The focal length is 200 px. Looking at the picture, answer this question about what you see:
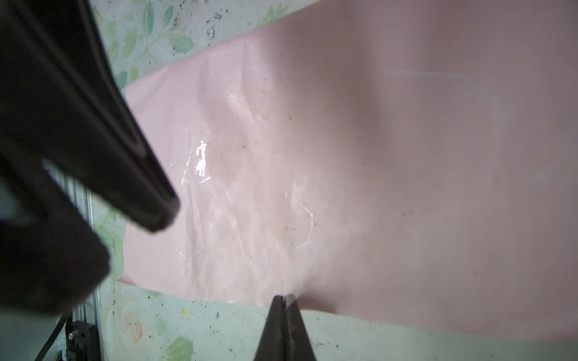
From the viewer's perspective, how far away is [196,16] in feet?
0.71

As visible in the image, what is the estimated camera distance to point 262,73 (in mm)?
103

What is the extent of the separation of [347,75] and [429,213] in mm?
62

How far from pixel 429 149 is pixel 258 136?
0.247 ft

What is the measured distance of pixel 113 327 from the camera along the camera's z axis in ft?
0.95

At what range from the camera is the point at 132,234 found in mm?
143

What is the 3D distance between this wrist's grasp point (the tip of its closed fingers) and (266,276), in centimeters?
1.5

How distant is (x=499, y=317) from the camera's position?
0.233ft

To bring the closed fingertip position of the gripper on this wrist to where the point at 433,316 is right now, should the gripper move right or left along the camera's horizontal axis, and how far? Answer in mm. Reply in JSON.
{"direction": "right", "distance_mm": 59}

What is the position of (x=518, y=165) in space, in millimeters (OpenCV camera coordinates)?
(78, -8, 67)

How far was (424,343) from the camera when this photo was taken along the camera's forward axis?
0.15m

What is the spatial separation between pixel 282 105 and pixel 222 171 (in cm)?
4.6

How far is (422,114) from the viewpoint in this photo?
0.08 metres

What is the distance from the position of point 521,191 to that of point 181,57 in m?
0.28

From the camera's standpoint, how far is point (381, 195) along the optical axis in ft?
0.28

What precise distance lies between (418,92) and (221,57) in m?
0.10

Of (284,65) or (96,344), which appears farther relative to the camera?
(96,344)

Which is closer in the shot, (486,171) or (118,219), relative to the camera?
(486,171)

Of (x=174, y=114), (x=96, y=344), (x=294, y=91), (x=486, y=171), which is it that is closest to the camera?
(x=486, y=171)

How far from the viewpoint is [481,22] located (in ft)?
0.23

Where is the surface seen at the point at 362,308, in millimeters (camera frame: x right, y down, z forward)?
(34, 48, 88)

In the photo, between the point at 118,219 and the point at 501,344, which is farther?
the point at 118,219

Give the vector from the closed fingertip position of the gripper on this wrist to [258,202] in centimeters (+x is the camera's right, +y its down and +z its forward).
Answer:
(-1.2, -4.5, 1.2)

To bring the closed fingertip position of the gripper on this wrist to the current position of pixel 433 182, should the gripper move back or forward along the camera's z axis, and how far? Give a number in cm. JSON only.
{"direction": "back", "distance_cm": 1.8}

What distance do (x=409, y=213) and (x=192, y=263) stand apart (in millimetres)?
114

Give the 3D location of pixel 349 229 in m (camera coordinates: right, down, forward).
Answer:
(0.029, 0.016, 0.089)

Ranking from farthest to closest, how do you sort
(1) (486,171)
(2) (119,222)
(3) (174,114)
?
(2) (119,222), (3) (174,114), (1) (486,171)
